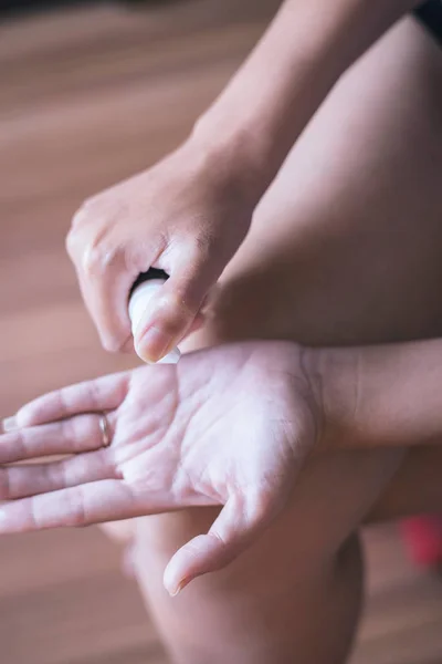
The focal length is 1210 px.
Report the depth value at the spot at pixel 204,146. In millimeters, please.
709 mm
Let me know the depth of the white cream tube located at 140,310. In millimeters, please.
652 mm
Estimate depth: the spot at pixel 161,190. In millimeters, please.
690 mm
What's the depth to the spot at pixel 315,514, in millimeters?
677 mm
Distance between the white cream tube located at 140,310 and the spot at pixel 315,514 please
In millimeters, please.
151 mm
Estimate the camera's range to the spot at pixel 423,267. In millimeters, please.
707 mm
